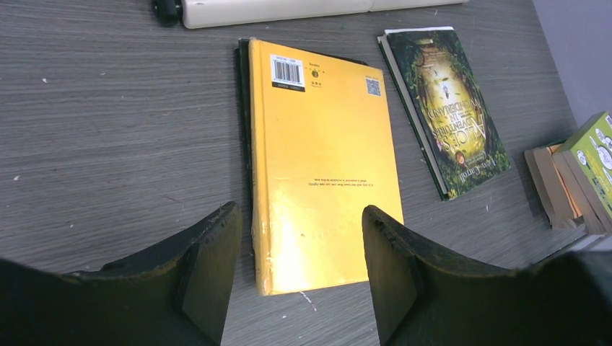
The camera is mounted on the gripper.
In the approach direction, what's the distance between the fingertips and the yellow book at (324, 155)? Around 10.9 centimetres
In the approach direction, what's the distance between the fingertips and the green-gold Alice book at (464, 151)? Around 19.7 centimetres
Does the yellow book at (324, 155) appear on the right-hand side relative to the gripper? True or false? True
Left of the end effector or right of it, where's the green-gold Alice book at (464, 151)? Right
